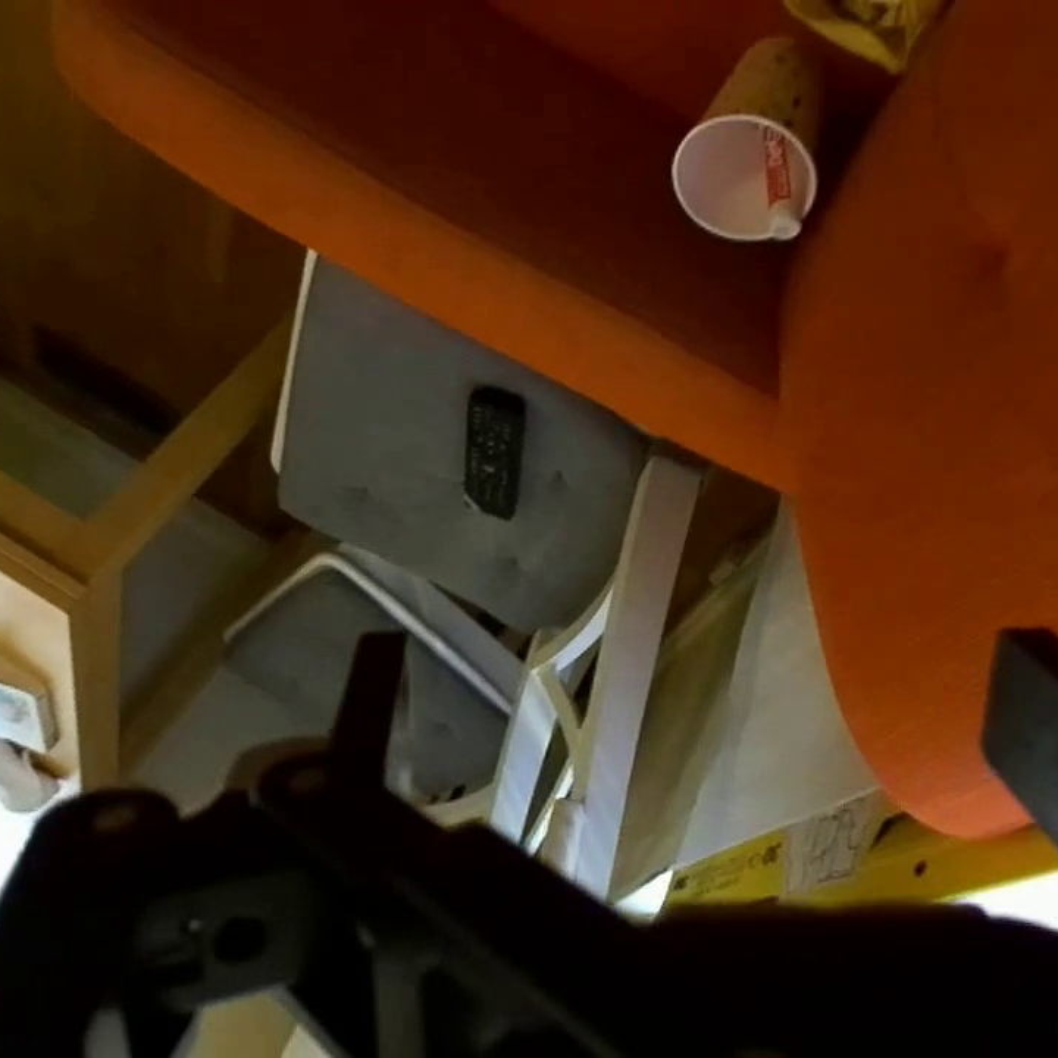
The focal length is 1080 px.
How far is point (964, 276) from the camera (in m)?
0.51
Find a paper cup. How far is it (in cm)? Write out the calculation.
Position in the image: (741, 159)
Endpoints: (688, 134), (813, 141)
Apparent size = sqrt((813 - 688)^2 + (141 - 134)^2) = 125 px
Actual size ≈ 7.4 cm
Depth = focal length * actual size / apparent size = 1080 * 7.4 / 125 = 63.9 cm
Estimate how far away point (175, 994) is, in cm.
11.1
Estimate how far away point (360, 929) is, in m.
0.10
